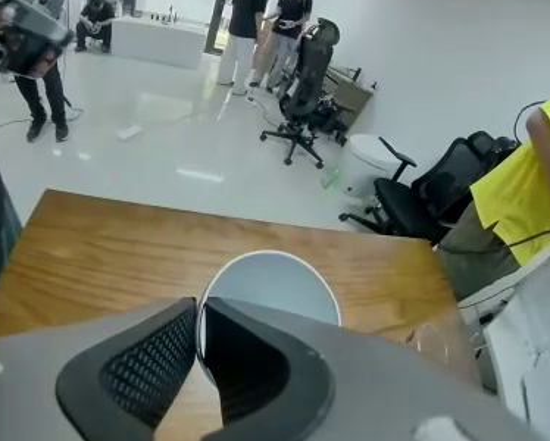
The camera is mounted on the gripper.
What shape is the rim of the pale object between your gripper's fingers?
Round
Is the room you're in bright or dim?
Brightly lit
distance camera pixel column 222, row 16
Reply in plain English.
It's about 317.9cm away.
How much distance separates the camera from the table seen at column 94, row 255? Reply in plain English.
Estimated at 23.8cm.
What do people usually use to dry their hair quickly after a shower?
A hair dryer
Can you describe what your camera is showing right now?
My gripper is over a wooden table with a round, pale object on it, in a white room with office chairs and several people in the background.
